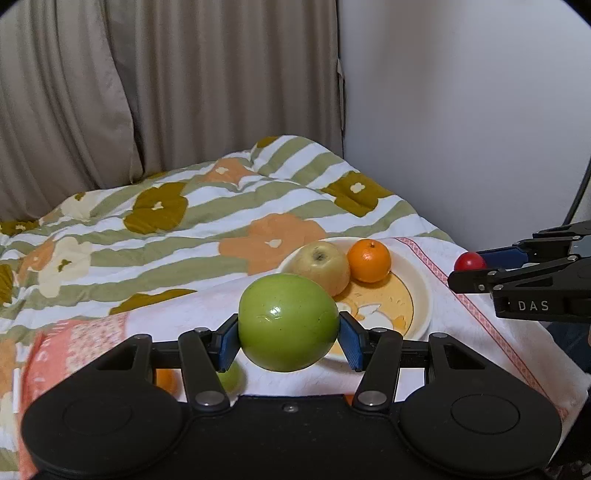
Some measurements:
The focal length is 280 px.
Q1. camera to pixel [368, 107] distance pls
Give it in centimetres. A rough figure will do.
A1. Approximately 112 cm.

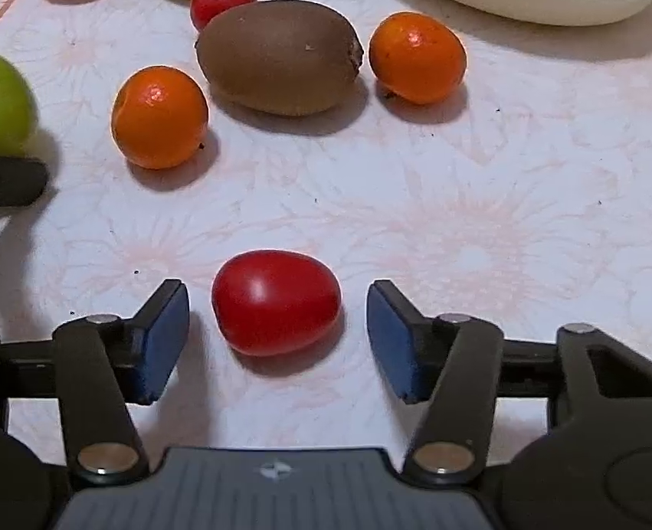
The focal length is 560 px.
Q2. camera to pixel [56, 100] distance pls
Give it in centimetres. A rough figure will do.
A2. Approximately 23 cm.

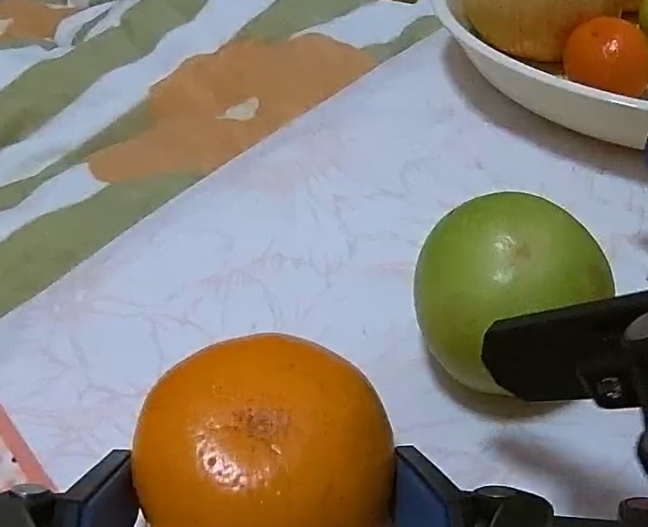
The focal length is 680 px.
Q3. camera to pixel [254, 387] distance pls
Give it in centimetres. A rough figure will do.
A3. Approximately 13 cm.

